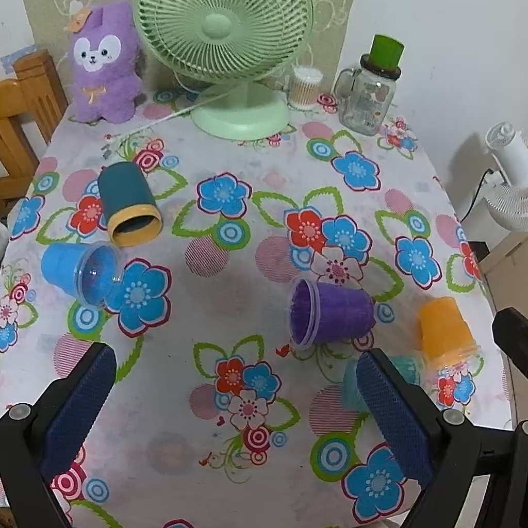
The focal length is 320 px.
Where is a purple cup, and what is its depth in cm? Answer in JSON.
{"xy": [329, 316], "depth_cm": 28.6}
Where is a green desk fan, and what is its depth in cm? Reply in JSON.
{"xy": [226, 33], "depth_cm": 29.5}
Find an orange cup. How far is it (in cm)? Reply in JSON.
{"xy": [445, 329], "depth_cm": 28.9}
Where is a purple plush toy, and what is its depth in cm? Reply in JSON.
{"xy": [105, 64], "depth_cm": 42.1}
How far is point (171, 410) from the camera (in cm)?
29.7
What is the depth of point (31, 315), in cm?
33.6
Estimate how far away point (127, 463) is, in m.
0.264
